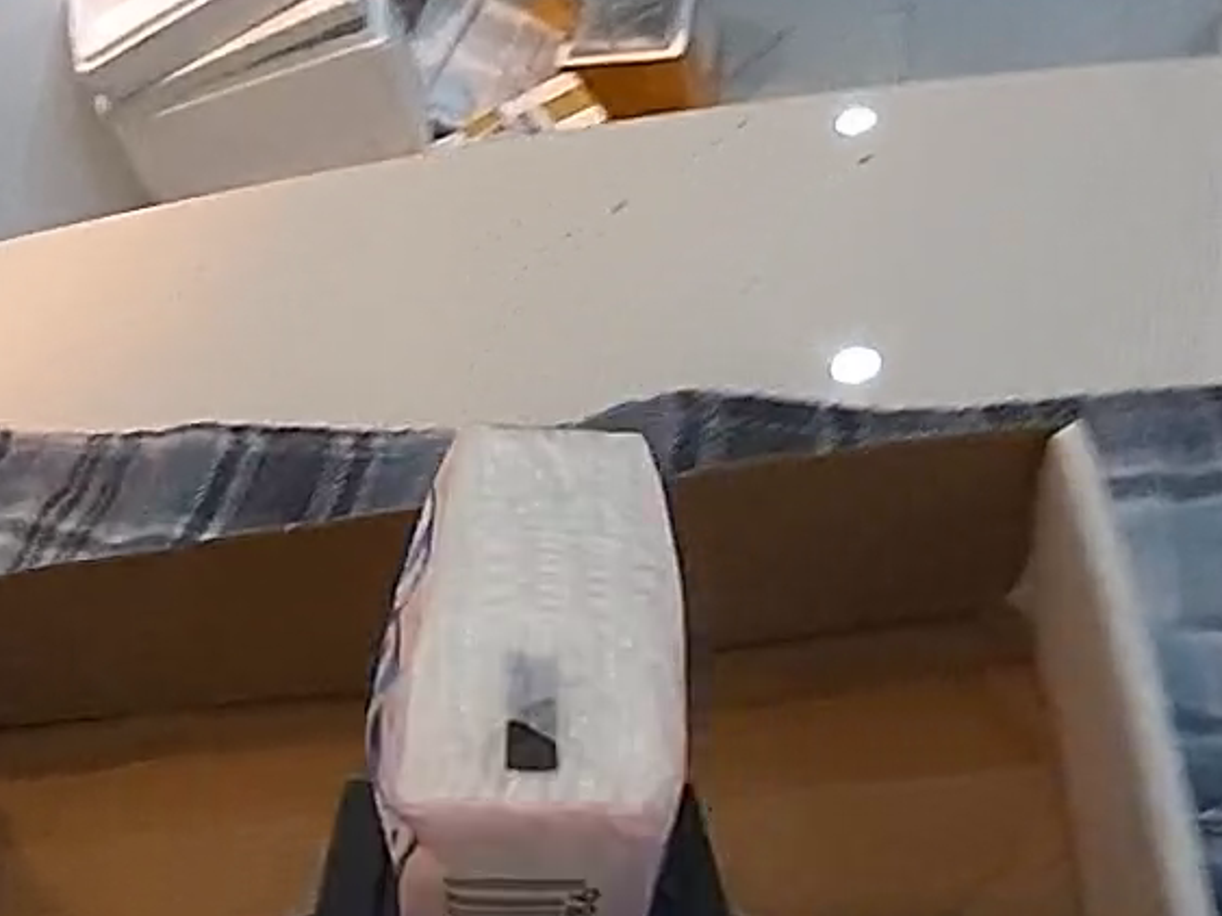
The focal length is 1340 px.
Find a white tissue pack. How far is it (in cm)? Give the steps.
Pixel: (532, 652)
Opposite edges: (385, 825), (671, 825)
Size in pixels = 671 - 385 = 286 px
Physical size ~ 2.0 cm
Depth = focal length * physical size / size in pixels = 1340 * 2.0 / 286 = 9.4 cm
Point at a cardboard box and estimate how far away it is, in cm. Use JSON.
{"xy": [932, 730], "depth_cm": 17.2}
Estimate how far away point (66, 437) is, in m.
0.29
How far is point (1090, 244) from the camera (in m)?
0.25
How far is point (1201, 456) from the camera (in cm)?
20.3
